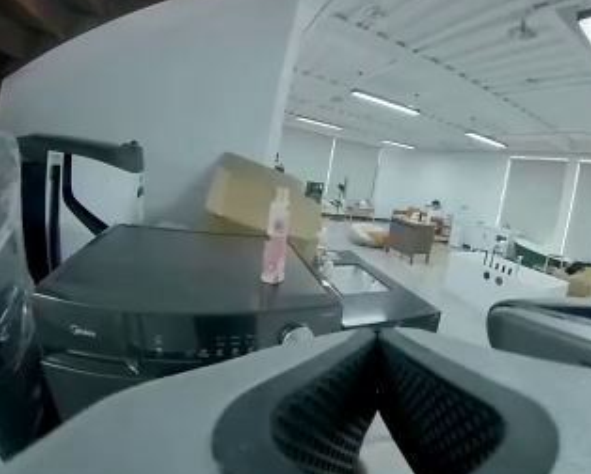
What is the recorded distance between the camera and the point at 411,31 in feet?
6.80

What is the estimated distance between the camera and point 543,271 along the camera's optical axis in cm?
357.8

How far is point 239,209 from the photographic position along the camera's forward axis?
1272mm

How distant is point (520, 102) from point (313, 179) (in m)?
3.77

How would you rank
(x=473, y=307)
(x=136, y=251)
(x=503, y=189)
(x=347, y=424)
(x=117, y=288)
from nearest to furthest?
1. (x=347, y=424)
2. (x=117, y=288)
3. (x=136, y=251)
4. (x=473, y=307)
5. (x=503, y=189)

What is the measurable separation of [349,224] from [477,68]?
369.9 centimetres

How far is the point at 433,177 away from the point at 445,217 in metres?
0.86

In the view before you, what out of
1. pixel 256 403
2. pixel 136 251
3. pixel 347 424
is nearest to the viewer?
pixel 256 403

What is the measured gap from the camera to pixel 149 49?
1451mm

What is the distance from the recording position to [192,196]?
1808mm

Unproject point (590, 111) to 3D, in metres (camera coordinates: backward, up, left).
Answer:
(-2.134, 1.509, -3.670)

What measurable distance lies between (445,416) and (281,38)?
6.908 feet

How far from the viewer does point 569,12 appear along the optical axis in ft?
2.96

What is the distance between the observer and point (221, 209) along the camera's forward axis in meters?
1.22

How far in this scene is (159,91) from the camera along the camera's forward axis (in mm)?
1552

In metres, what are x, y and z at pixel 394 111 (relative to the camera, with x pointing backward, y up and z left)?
(-4.243, 2.094, -1.588)

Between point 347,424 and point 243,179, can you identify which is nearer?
point 347,424

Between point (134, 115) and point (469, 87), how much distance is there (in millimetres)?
3541

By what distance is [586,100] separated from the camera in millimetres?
1949

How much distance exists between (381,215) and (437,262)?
146.6 centimetres

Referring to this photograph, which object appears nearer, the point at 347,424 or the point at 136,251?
the point at 347,424

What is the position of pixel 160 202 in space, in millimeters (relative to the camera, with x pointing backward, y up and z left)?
(-1750, 192, 827)

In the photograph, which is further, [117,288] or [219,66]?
[219,66]
